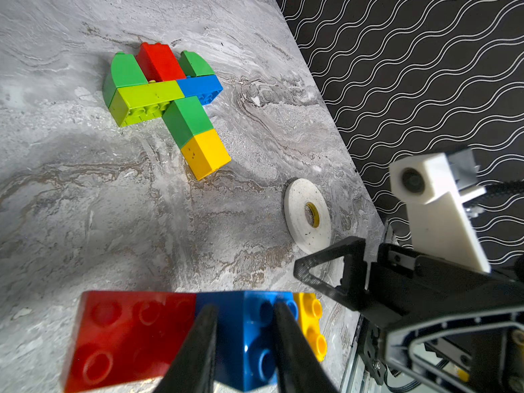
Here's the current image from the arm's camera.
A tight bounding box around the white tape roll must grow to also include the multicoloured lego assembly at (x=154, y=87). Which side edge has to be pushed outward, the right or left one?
left
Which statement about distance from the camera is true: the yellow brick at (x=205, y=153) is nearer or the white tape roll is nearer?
the yellow brick is nearer
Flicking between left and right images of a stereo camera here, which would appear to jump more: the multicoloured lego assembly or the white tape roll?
the multicoloured lego assembly
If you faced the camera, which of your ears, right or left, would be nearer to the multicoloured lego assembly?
right
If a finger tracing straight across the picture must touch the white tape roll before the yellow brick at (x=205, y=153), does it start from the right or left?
right
